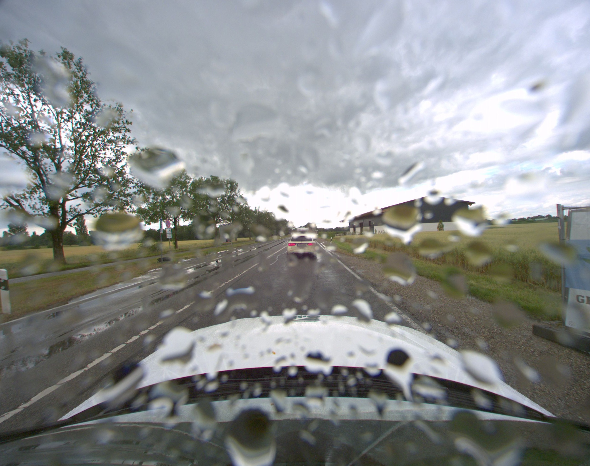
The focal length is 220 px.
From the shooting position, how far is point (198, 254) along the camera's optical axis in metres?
22.0

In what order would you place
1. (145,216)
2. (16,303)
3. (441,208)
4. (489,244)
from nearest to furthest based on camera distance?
(16,303), (489,244), (145,216), (441,208)

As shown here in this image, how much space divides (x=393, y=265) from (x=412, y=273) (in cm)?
175

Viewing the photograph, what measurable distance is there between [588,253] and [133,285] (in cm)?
1078

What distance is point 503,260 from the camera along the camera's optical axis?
7.56 m

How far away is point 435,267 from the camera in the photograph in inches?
360

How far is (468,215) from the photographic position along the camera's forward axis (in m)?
61.1

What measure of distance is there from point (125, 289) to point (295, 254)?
26.5 ft

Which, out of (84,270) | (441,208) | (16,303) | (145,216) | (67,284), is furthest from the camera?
(441,208)

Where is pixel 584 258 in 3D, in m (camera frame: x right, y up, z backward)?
(4.03, -0.37, -3.12)

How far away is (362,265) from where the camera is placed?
33.8ft

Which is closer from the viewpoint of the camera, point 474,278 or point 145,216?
point 474,278

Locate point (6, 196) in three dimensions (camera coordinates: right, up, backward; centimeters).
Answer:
(-1750, 206, -1319)

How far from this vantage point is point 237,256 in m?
16.2

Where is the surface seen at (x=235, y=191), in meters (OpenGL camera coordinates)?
(-12.64, 7.96, -44.03)

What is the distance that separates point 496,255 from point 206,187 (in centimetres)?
4456

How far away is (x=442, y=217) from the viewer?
201 ft

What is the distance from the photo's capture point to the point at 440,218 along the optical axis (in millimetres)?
61298

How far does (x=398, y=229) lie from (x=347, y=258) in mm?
54887

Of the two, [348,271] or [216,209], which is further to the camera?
[216,209]

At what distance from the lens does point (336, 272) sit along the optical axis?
8214 mm

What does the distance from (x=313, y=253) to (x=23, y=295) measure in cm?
1143

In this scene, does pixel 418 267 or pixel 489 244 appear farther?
pixel 489 244
